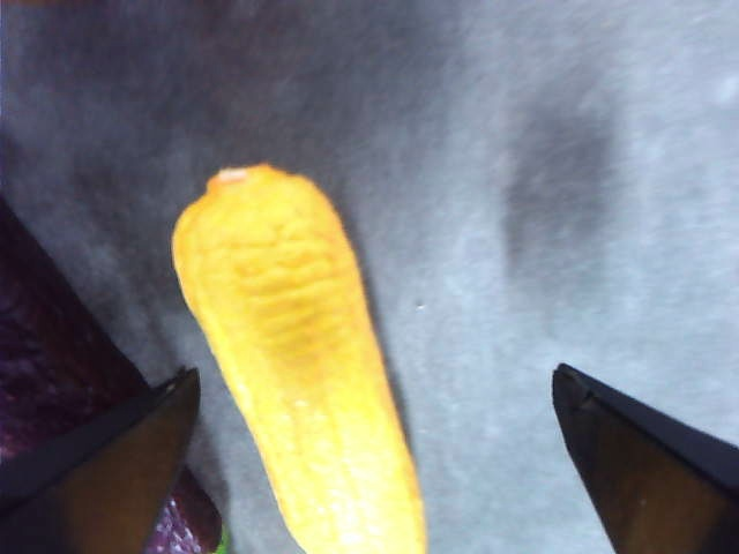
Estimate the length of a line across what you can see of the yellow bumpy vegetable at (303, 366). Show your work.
True span: about 3.8 cm
Edge pixels: (230, 387), (378, 346)
Apparent span = sqrt((378 - 230)^2 + (387 - 346)^2) = 154 px
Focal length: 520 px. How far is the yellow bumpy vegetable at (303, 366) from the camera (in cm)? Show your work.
Distance from the camera = focal length * true span / apparent span = 520 * 3.8 / 154 = 12.8 cm
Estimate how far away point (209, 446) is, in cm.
16.3
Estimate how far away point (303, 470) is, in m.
0.13
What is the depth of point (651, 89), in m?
0.17
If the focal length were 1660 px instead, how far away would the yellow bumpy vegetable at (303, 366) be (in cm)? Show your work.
Distance from the camera = focal length * true span / apparent span = 1660 * 3.8 / 154 = 41.0 cm
